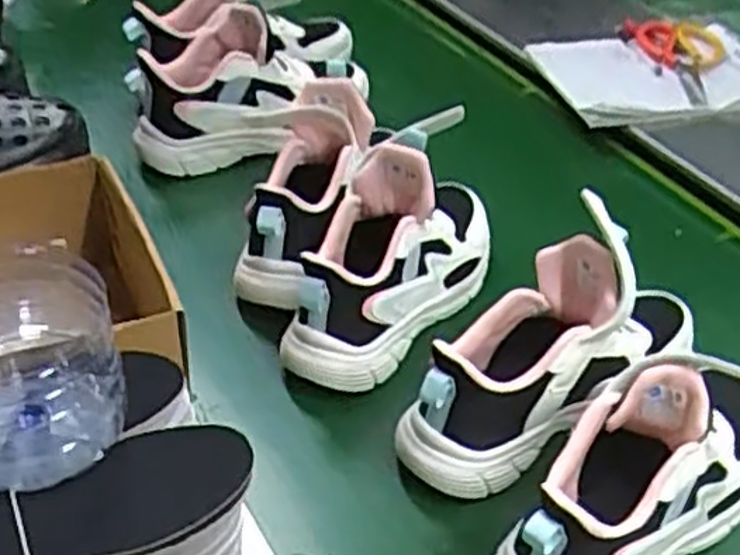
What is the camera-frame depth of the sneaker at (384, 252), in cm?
74.6
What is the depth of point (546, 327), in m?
0.609
